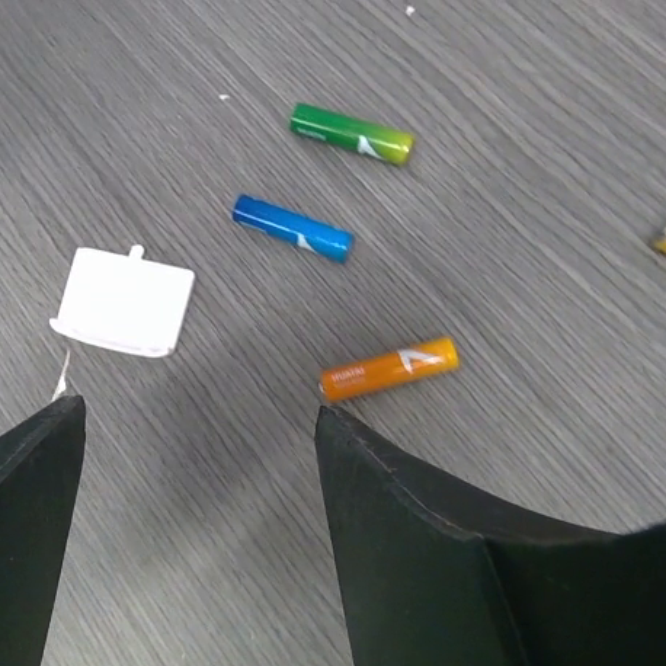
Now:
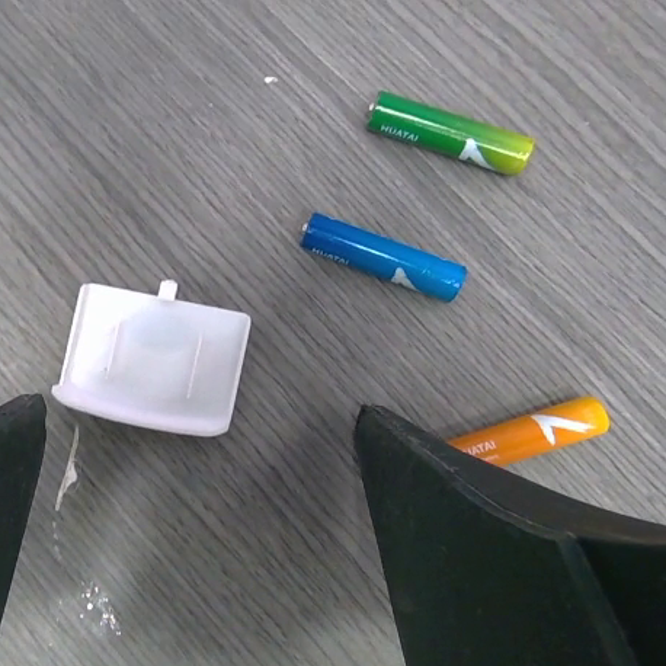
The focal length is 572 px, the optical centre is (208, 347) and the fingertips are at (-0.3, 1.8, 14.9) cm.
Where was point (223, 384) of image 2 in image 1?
[171, 322]
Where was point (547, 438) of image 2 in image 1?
[405, 366]
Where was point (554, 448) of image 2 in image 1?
[419, 378]
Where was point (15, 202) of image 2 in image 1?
[39, 190]
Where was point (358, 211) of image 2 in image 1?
[282, 194]
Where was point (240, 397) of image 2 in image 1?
[183, 332]
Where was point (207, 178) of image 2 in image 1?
[172, 171]
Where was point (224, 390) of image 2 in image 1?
[172, 326]
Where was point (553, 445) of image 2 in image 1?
[413, 374]
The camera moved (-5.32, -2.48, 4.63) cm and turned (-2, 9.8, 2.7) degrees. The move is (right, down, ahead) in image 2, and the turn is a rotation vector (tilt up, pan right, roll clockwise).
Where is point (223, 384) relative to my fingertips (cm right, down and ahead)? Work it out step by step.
In image 1: (171, 322)
Lens distortion: small
Without the rotation = (171, 322) rotated by (2, -9.8, -2.7) degrees = (69, 305)
Parallax in x = 69 - 223 = -154 px
Pixels from centre = 69 - 208 = -139 px
Depth = (focal length * move right - pixels from centre * move ahead) / parallax = (572 * (-5.32) - (-139) * 4.63) / (-154) = (-3043.04 - (-643.57)) / (-154) = -2399.47 / (-154) = 15.6 cm
Right of the camera = (x - centre x) * depth / focal length = (223 - 208) * 15.6 / 572 = 0.4 cm
Down from the camera = (y - centre y) * depth / focal length = (384 - 347) * 15.6 / 572 = 1.0 cm
From the fingertips = (right, down, depth) - fingertips = (0.4, 1.0, 15.6) - (-0.3, 1.8, 14.9) = (0.7, -0.8, 0.7) cm
Between the fingers? maybe
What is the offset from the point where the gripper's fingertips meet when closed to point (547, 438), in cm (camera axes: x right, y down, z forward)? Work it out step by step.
In image 1: (405, 366)
Lens distortion: small
Without the rotation = (405, 366) rotated by (2, -9.8, -2.7) degrees = (301, 339)
Parallax in x = 301 - 547 = -246 px
Pixels from centre = 301 - 208 = 93 px
Depth = (focal length * move right - pixels from centre * move ahead) / parallax = (572 * (-5.32) - 93 * 4.63) / (-246) = (-3043.04 - 430.59) / (-246) = -3473.63 / (-246) = 14.1 cm
Right of the camera: about 8.5 cm
Down from the camera: about 2.3 cm
From the fingertips = (right, down, depth) - fingertips = (8.5, 2.3, 14.1) - (-0.3, 1.8, 14.9) = (8.8, 0.5, -0.8) cm
Between the fingers? no
